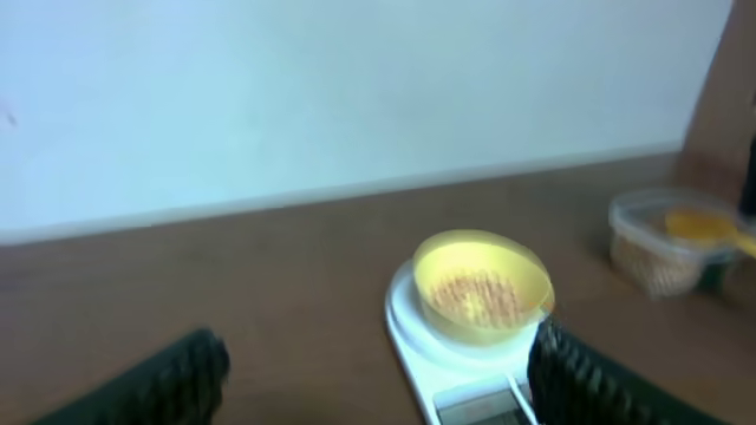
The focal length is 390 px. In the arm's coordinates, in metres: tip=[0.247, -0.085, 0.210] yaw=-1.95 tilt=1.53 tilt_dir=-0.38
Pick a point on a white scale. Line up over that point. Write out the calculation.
White scale: at (463, 376)
Where the gripper would land: below the picture
Offset right in the picture ~ 0.074 m
Offset up in the picture ~ 0.148 m
Picture right, in the arm's axes = (cos(yaw), sin(yaw)) = (cos(-1.95), sin(-1.95)) = (-0.370, -0.929)
Picture up, in the arm's axes = (-sin(yaw), cos(yaw)) = (0.929, -0.370)
Move = offset right * picture right + offset up * picture up = 0.074 * (-0.370, -0.929) + 0.148 * (0.929, -0.370) = (0.110, -0.124) m
New position = tip + move = (0.247, -0.085) + (0.110, -0.124) = (0.357, -0.209) m
Distance to move = sqrt(0.110**2 + (-0.124)**2) = 0.166 m
Lined up to begin with (within 0.02 m)? 0.166 >= 0.02, so no
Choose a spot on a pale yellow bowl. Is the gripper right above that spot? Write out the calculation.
Pale yellow bowl: at (461, 253)
Where the gripper would land: below the picture
Offset right in the picture ~ 0.085 m
Offset up in the picture ~ 0.254 m
Picture right, in the arm's axes = (cos(yaw), sin(yaw)) = (cos(-1.95), sin(-1.95)) = (-0.370, -0.929)
Picture up, in the arm's axes = (-sin(yaw), cos(yaw)) = (0.929, -0.370)
Move = offset right * picture right + offset up * picture up = 0.085 * (-0.370, -0.929) + 0.254 * (0.929, -0.370) = (0.205, -0.173) m
New position = tip + move = (0.247, -0.085) + (0.205, -0.173) = (0.452, -0.258) m
Distance to move = sqrt(0.205**2 + (-0.173)**2) = 0.268 m
Lined up (within 0.02 m)? 0.268 >= 0.02, so no
